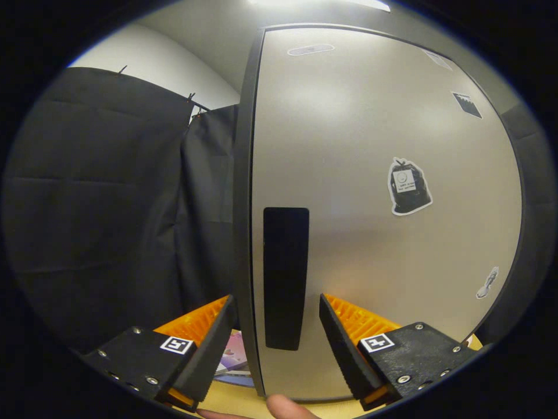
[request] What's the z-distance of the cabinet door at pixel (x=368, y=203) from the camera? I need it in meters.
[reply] It's roughly 0.14 m from the lens.
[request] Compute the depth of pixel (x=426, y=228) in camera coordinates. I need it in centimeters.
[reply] The camera is 13 cm from pixel (x=426, y=228).
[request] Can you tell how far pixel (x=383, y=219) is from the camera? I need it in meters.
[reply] Maybe 0.14 m.
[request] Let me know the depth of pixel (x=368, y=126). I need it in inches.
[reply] Roughly 6 in from the viewpoint.
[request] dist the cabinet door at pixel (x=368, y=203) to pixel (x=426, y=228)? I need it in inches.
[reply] Just about 3 in.
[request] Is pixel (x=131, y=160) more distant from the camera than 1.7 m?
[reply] No.
